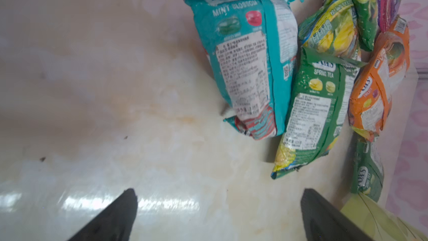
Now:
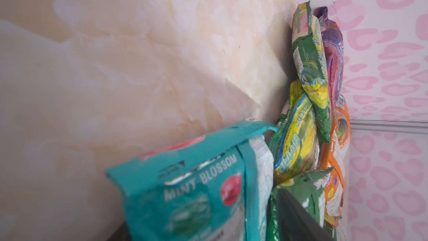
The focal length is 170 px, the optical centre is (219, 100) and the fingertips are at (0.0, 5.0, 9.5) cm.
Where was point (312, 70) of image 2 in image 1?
out of view
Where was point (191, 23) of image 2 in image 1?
out of view
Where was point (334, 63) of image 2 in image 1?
out of view
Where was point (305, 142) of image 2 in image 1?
[340, 34]
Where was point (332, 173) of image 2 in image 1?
[372, 86]
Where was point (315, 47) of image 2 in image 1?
out of view
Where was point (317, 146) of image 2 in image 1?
[357, 54]
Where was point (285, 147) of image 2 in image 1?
[315, 27]
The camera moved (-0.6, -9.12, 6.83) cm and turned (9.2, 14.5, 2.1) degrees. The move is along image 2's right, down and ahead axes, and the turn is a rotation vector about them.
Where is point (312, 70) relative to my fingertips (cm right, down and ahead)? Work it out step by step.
In image 1: out of view, so can't triangulate
Depth by eye ≈ 17.3 cm
Right of the camera ≈ 9.5 cm
Down from the camera ≈ -2.9 cm
From the fingertips = (right, down, depth) − fingertips = (9.5, -2.9, 17.3) − (0.0, 5.0, 9.5) = (9.5, -7.9, 7.8) cm
Is that point where the fingertips would close? no
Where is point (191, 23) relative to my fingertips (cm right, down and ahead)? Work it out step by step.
In image 1: out of view, so can't triangulate
Depth by eye ≈ 11.8 cm
Right of the camera ≈ -1.9 cm
Down from the camera ≈ -5.0 cm
From the fingertips = (right, down, depth) − fingertips = (-1.9, -5.0, 11.8) − (0.0, 5.0, 9.5) = (-1.9, -10.0, 2.3) cm
Is that point where the fingertips would close? no
